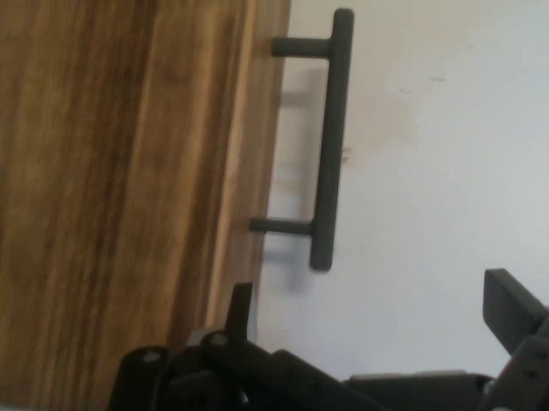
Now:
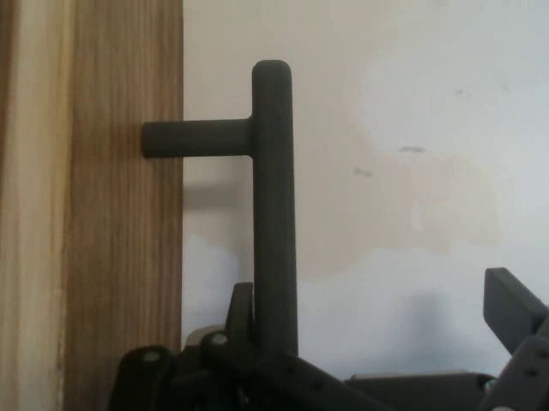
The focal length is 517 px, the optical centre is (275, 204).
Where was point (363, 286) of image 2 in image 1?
[395, 155]
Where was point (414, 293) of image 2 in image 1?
[426, 161]
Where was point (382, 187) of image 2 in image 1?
[414, 98]
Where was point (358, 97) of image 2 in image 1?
[405, 43]
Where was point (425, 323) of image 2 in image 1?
[430, 178]
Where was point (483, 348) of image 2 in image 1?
[464, 195]
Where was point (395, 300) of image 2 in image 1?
[414, 165]
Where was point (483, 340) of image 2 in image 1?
[465, 190]
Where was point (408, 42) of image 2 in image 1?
[440, 13]
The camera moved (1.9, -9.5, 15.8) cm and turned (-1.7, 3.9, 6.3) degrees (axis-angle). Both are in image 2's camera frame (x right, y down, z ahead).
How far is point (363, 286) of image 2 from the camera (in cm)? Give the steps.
Match in image 1: (395, 155)
Lens distortion: small
With the camera's turn undone = (395, 155) rotated by (1.7, -3.9, -6.3) degrees = (352, 129)
Disparity in y = 129 − 286 = -157 px
Pixels from centre = 129 − 204 = -75 px
Depth = (focal length × move down − pixels from centre × move ahead) / disparity = (517 × (-9.5) − (-75) × 15.8) / (-157) = (-4911.5 − (-1185)) / (-157) = -3726.5 / (-157) = 23.7 cm
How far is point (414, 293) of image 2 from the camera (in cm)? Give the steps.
Match in image 1: (426, 161)
Lens distortion: small
With the camera's turn undone = (426, 161) rotated by (1.7, -3.9, -6.3) degrees = (383, 132)
Disparity in y = 132 − 293 = -161 px
Pixels from centre = 132 − 204 = -72 px
Depth = (focal length × move down − pixels from centre × move ahead) / disparity = (517 × (-9.5) − (-72) × 15.8) / (-161) = (-4911.5 − (-1137.6)) / (-161) = -3773.9 / (-161) = 23.4 cm
